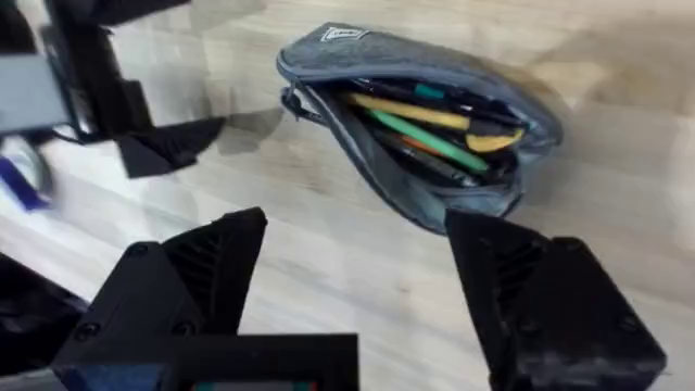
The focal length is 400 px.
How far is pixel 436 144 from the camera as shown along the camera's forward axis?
1.064 ft

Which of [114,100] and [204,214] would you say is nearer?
[114,100]

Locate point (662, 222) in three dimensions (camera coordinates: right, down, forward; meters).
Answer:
(0.231, 0.024, 0.294)

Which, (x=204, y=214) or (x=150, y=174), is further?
(x=204, y=214)

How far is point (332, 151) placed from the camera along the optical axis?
15.93 inches

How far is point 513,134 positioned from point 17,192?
0.774 meters

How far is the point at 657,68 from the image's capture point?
10.88 inches

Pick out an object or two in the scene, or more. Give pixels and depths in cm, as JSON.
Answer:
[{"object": "bag", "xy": [358, 60], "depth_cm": 28.2}]

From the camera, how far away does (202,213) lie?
0.507 meters

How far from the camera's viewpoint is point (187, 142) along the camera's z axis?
0.352 m

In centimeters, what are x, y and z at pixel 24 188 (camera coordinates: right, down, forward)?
(-55.5, -0.3, 67.1)

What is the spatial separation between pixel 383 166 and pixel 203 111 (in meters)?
0.270

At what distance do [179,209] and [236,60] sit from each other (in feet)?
0.711

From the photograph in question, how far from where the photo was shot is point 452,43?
0.332 m

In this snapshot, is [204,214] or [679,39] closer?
[679,39]

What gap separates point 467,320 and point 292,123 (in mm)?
264

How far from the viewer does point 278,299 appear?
19.02 inches

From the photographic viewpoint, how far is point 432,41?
33.8 cm
